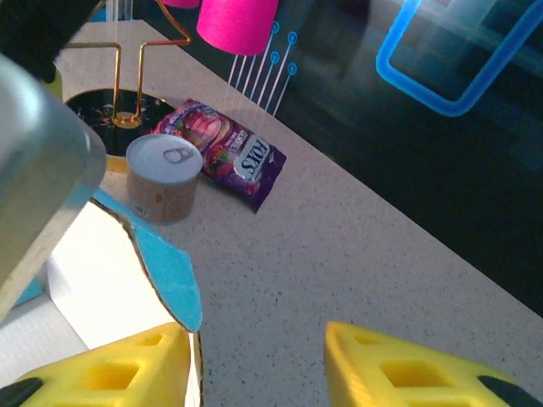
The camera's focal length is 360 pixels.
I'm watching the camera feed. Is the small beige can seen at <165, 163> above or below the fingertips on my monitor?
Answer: The small beige can seen at <165, 163> appears above the fingertips in the shot.
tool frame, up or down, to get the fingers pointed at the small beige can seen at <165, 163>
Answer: For pointing at the small beige can seen at <165, 163>, the required vertical shift in the end effector's frame is down.
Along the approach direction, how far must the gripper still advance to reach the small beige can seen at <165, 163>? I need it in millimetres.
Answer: Around 271 millimetres to go.
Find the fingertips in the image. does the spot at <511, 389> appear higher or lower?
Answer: The spot at <511, 389> is lower in the image.
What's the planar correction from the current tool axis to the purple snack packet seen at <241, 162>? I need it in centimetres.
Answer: Move 1.5 centimetres to the left and 7.1 centimetres down.
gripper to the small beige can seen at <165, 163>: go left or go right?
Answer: I'd say left.
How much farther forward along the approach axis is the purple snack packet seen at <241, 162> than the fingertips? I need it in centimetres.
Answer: 34.5 centimetres ahead.
